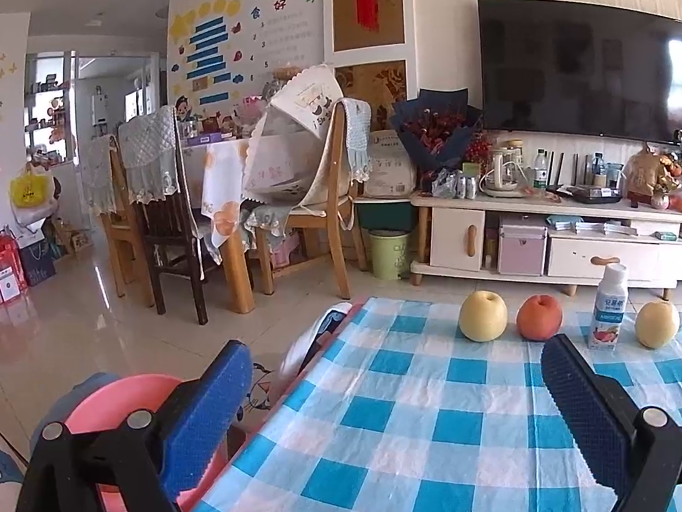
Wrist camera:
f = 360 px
Would shoving the yellow pear rightward bring it closer to the middle of the picture?
(A) no (B) yes
A
Scanning the photo from its left edge to its right, does the centre come before or after the red apple?
(A) after (B) before
B
Is the white yogurt bottle at 609,307 closer to the image's left edge than to its right edge?
(A) yes (B) no
B
Of the red apple or the yellow pear, which would a right-moving sweep hit last?
(A) the yellow pear (B) the red apple
A
Which edge of the photo, left or right, is the TV cabinet at 579,238 nearer to?
(A) left (B) right
B
